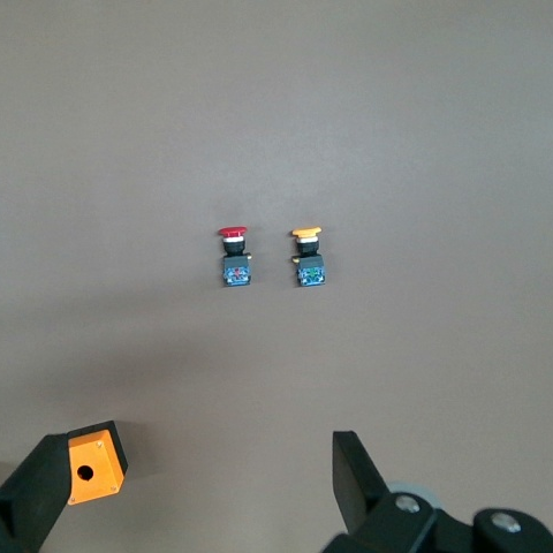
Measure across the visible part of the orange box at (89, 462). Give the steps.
Actual size ≈ 8.5 cm
Opposite edges: (82, 436), (99, 498)
Size in pixels = √((99 - 82)² + (498 - 436)²) = 64 px
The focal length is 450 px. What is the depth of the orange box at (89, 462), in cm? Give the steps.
Distance from the camera = focal length × actual size / size in pixels = 450 × 8.5 / 64 = 59.8 cm
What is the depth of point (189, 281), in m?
0.62
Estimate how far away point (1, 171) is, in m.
0.60
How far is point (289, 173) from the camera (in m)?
0.60
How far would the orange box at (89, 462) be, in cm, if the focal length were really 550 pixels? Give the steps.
Distance from the camera = focal length × actual size / size in pixels = 550 × 8.5 / 64 = 73.0 cm
